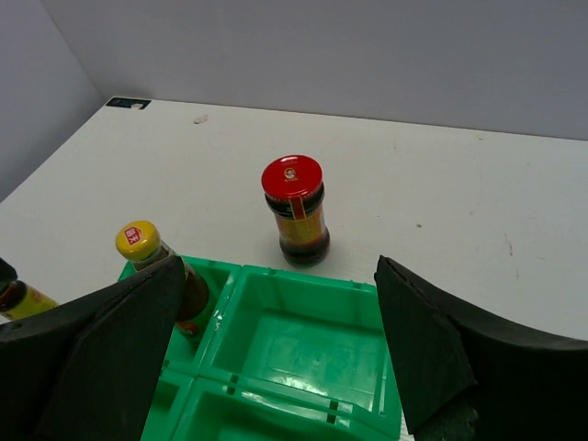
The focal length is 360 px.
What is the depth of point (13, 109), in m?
0.678
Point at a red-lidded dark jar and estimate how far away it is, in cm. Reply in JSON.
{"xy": [292, 184], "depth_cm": 37.7}
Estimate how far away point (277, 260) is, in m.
0.480
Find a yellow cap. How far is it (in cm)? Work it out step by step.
Pixel: (138, 239)
Edges: (121, 253), (154, 227)
Size in pixels = √((154 − 121)² + (253 − 227)²) = 42 px
Physical size ≈ 3.2 cm
Depth = focal length × physical size / size in pixels = 360 × 3.2 / 42 = 27.4 cm
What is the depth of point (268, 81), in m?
0.655
